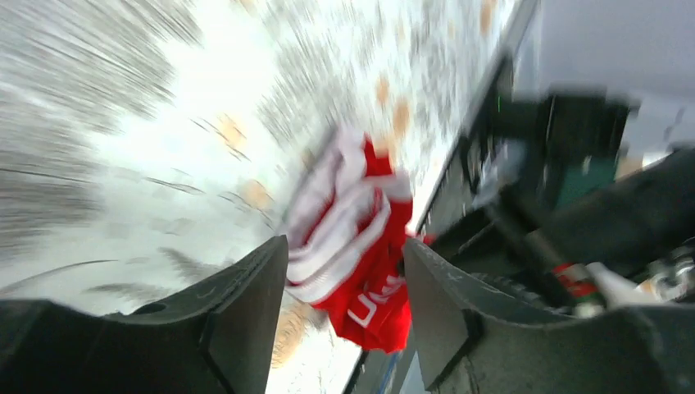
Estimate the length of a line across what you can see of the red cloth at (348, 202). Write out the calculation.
Real span ≈ 14.2 cm
Edges: (347, 338), (349, 128)
Span in the image = √((349 - 347)² + (338 - 128)²) = 210 px
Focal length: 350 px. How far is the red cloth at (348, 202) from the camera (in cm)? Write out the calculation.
Distance from the camera = focal length × real span / span in the image = 350 × 14.2 / 210 = 23.7 cm
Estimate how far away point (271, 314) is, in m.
0.120
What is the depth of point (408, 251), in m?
0.138
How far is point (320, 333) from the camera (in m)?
0.254
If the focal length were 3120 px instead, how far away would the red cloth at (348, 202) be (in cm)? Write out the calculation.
Distance from the camera = focal length × real span / span in the image = 3120 × 14.2 / 210 = 211.0 cm
